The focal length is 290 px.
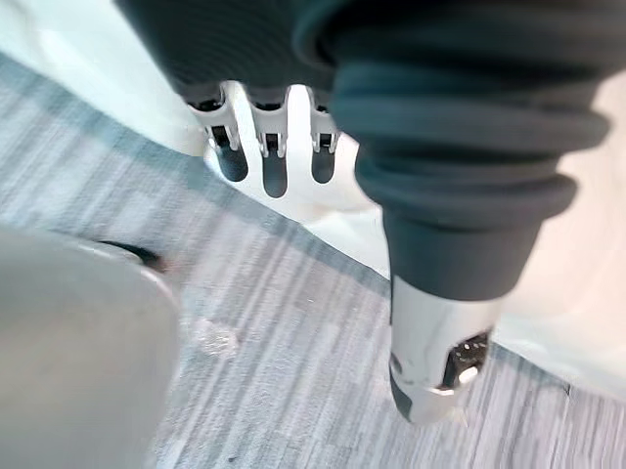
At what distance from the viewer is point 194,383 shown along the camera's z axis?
56.8 centimetres

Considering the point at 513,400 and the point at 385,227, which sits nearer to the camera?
the point at 385,227

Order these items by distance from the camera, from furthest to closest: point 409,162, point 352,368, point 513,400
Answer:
point 513,400 > point 352,368 > point 409,162

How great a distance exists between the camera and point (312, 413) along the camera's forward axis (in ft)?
2.214

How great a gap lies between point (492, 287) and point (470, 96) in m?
0.038

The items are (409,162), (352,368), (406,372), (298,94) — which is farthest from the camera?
(352,368)

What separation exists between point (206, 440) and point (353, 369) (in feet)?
1.138

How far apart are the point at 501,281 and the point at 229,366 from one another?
0.632 metres

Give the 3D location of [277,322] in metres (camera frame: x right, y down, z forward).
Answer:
(-0.095, 0.178, 0.649)

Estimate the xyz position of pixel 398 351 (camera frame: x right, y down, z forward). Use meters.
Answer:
(0.021, 0.030, 0.080)

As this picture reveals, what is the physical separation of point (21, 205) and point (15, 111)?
6.43 inches

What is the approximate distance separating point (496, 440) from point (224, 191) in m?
1.112

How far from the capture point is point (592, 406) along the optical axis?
1.210 m

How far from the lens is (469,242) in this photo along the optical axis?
5.8 cm

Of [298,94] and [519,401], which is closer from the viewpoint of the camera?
[298,94]

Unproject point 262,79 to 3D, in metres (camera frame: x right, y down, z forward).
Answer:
(-0.014, -0.040, 0.073)

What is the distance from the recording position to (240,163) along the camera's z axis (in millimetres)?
170

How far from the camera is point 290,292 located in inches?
26.24

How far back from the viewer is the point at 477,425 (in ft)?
2.973

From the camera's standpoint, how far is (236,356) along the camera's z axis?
23.92 inches

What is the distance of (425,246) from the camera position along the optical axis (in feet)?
0.204

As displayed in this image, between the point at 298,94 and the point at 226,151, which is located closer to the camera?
the point at 226,151

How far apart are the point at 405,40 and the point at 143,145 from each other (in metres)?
0.641
